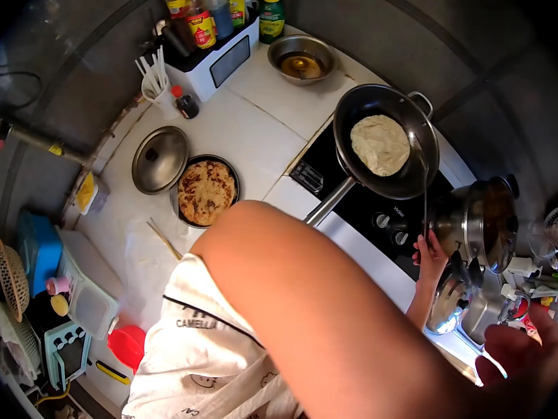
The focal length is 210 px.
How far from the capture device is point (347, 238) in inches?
21.58

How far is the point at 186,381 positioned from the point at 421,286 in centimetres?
41.5

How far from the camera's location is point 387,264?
1.855 ft

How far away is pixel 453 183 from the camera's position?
0.639 m

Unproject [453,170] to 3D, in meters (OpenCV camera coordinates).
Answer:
(0.709, -0.156, 0.642)

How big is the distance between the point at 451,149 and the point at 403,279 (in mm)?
507

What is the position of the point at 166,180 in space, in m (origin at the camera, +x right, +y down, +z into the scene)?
(-0.334, -0.086, 0.566)

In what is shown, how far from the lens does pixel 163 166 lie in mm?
563

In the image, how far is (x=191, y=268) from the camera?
0.128 m

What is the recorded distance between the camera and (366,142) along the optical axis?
56.5cm

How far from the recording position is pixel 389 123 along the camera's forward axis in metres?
0.565

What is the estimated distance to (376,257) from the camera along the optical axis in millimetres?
551

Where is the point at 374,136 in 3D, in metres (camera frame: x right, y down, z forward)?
(0.284, -0.218, 0.566)

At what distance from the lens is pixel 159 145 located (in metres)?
0.573
